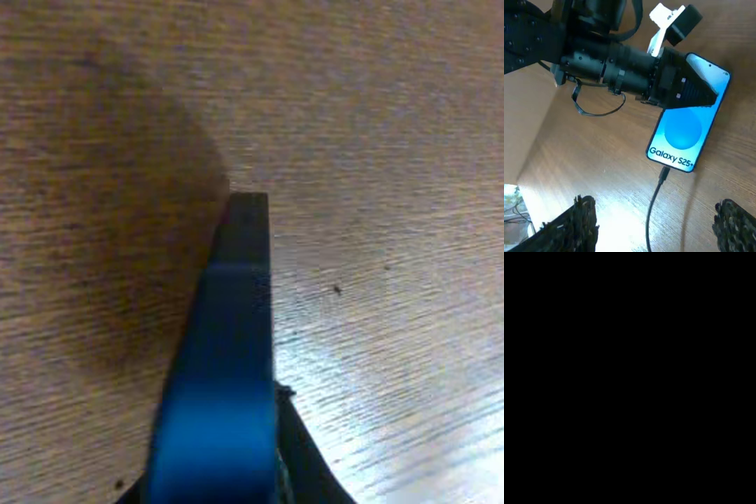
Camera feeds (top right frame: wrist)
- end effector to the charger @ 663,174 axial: 0.228 metres
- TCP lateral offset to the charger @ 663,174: 0.004 metres right
